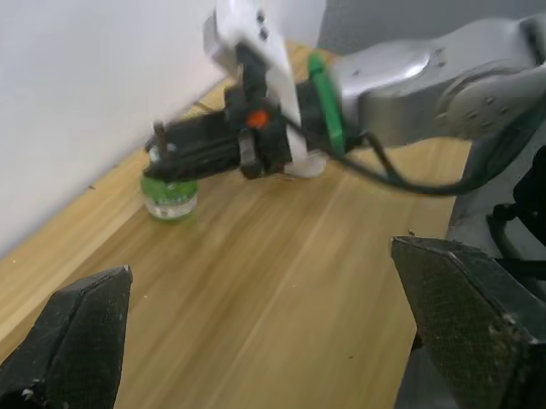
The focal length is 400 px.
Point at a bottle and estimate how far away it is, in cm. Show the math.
Pixel: (170, 196)
Edge pixels: (144, 196), (196, 202)
Span in pixels = sqrt((196 - 144)**2 + (202 - 196)**2) = 52 px
True span ~ 4.1 cm
Distance = focal length * true span / span in pixels = 400 * 4.1 / 52 = 31.5 cm
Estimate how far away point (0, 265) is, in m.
0.28
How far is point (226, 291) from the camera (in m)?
0.28
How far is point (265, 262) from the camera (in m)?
0.30
